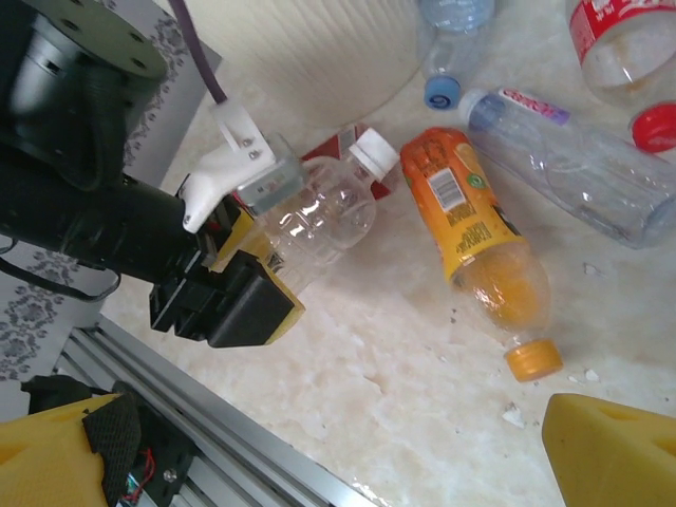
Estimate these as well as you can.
[request] please estimate depth for the orange bottle at pixel <470, 228>
Say it as you would aloud.
[reply] twenty-nine centimetres
[request] How far across, left or right, is the orange bottle at pixel <470, 228> from the jaws? Say it as you would aloud.
[reply] nine centimetres to the right
